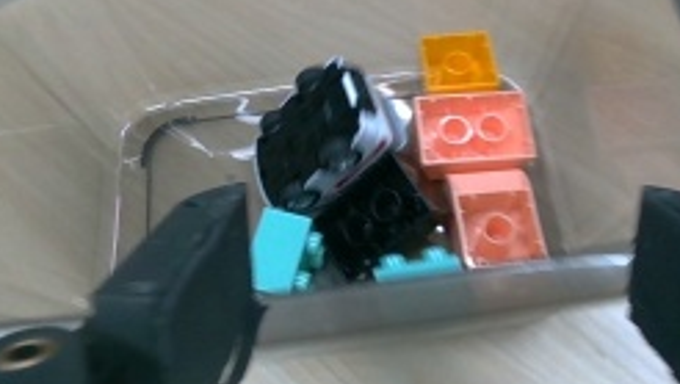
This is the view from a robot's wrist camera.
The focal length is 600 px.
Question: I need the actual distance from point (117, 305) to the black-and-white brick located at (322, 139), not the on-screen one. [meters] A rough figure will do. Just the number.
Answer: 0.17

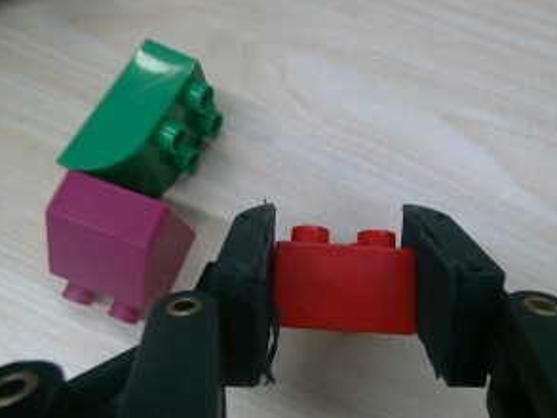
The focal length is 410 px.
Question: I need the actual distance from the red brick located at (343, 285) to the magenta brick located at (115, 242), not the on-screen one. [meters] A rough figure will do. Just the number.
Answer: 0.06

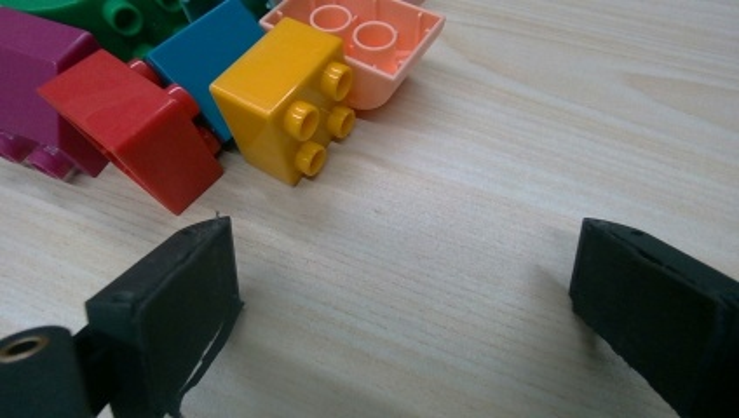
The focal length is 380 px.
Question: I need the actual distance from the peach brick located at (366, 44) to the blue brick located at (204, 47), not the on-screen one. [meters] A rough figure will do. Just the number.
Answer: 0.05

